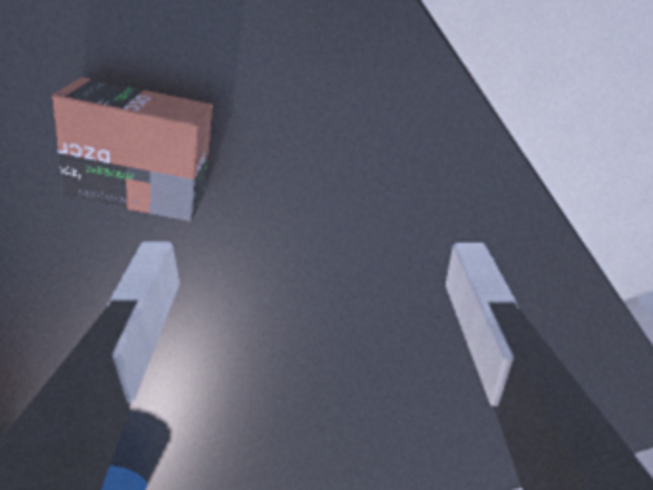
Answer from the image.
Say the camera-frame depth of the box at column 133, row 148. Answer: about 23.2 cm
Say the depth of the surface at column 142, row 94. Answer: about 23.8 cm
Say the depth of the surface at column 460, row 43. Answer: about 102.0 cm
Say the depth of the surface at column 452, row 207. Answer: about 28.4 cm
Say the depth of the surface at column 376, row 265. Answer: about 31.2 cm
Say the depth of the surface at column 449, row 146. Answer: about 25.9 cm
